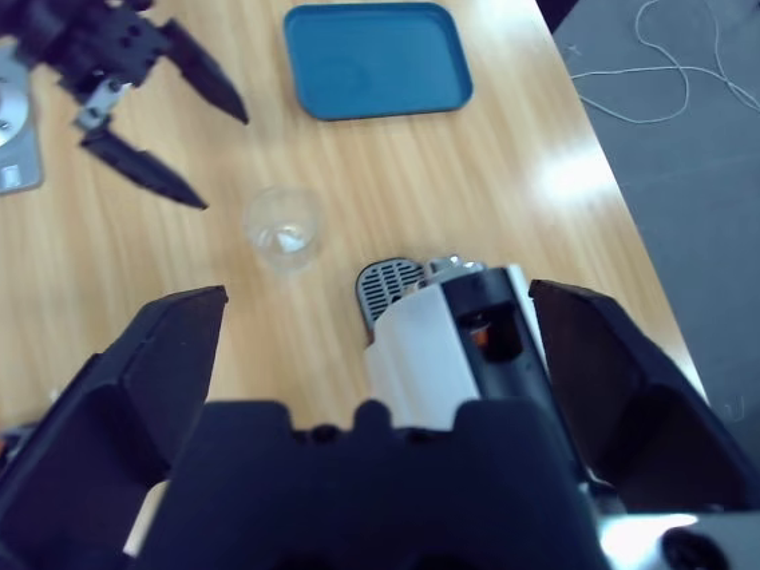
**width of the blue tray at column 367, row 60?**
235 mm wide.

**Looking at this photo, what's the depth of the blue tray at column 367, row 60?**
Looks like 529 mm.

